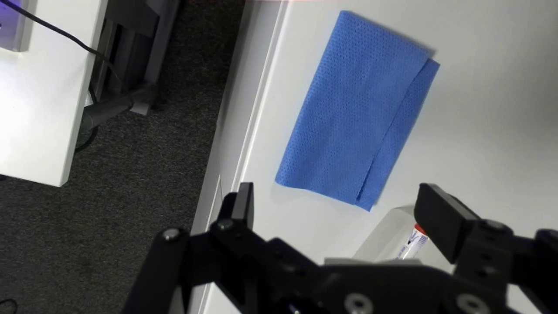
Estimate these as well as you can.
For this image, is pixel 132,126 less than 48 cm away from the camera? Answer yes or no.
No

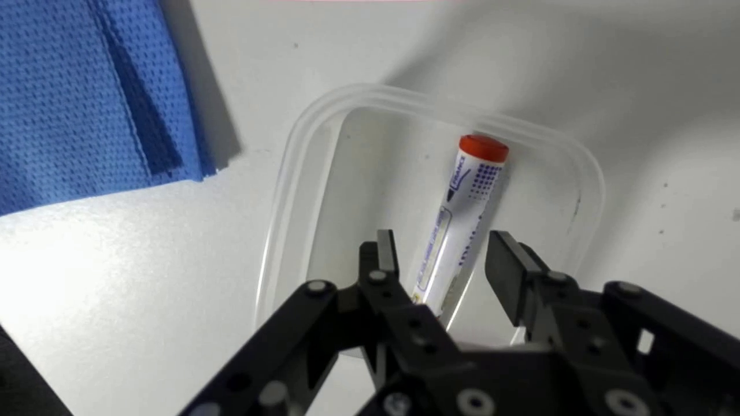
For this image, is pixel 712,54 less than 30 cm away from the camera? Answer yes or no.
Yes

